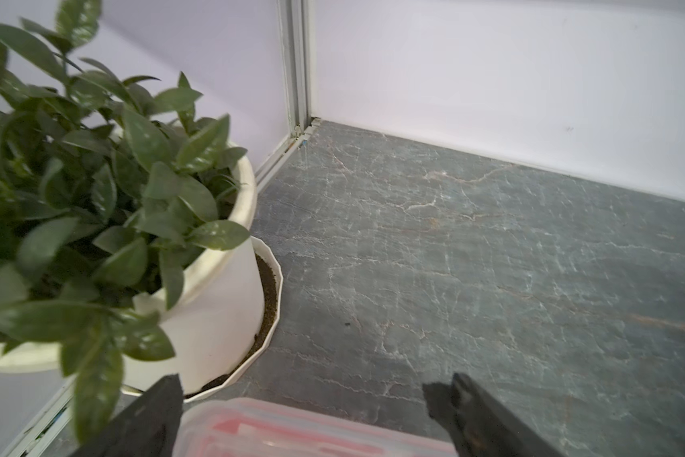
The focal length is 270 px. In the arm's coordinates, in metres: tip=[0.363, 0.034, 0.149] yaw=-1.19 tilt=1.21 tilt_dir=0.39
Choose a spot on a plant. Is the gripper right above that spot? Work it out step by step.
Plant: at (43, 188)
Where the gripper would land: (312, 448)
Gap right in the picture ≈ -0.092 m
Gap up in the picture ≈ 0.050 m
Picture right, in the arm's axes = (cos(yaw), sin(yaw)) = (cos(-1.19), sin(-1.19)) = (0.372, -0.928)
Picture up, in the arm's axes = (-sin(yaw), cos(yaw)) = (0.928, 0.372)
Move = gap right · picture right + gap up · picture up = -0.092 · (0.372, -0.928) + 0.050 · (0.928, 0.372) = (0.012, 0.104) m
Goal = tip + move = (0.363, 0.034) + (0.012, 0.104) = (0.375, 0.138) m
Length of the move = √(0.012² + 0.104²) = 0.105 m
Lined up (within 0.02 m)? 0.105 ≥ 0.02, so no
